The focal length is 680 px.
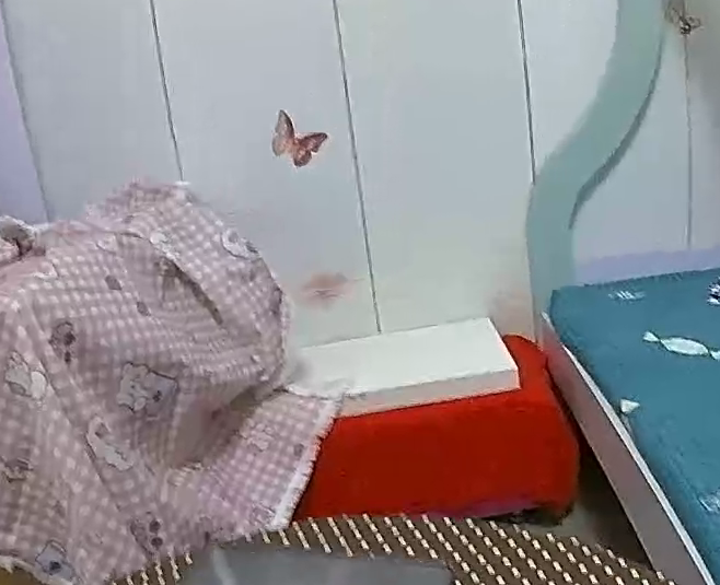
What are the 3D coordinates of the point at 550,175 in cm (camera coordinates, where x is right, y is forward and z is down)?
(42.9, 150.3, -28.1)

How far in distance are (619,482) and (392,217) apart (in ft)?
2.59

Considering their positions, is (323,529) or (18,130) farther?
(18,130)

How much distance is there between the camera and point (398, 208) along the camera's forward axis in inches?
61.13

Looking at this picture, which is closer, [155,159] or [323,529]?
[323,529]

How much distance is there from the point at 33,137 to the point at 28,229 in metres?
0.31

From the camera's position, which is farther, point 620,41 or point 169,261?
point 620,41

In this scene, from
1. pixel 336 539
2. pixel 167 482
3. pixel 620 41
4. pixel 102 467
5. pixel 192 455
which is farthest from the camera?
pixel 620 41

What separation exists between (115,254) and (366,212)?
0.65 metres

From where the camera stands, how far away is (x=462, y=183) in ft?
5.02

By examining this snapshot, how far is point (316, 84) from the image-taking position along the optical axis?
1.46 meters

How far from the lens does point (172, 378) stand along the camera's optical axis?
1.07 meters

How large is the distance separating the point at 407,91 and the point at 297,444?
80.1 cm

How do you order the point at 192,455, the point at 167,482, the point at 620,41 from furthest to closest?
the point at 620,41 > the point at 192,455 > the point at 167,482

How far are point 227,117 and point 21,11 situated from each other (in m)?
0.59

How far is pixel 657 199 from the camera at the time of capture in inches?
59.80

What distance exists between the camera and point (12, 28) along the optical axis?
1374mm

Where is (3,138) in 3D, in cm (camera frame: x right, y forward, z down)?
(-82.2, 140.2, -39.9)

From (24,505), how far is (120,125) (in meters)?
0.91

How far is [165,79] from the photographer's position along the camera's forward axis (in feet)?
4.75

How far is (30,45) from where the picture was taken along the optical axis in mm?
1392

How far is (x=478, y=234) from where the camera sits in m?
1.57

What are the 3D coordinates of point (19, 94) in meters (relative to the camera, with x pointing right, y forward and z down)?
(-0.804, 1.429, -0.511)
